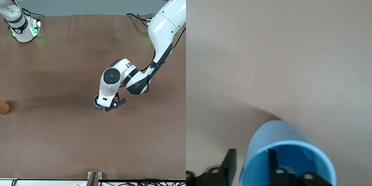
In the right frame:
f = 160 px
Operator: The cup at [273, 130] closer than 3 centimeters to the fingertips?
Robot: no
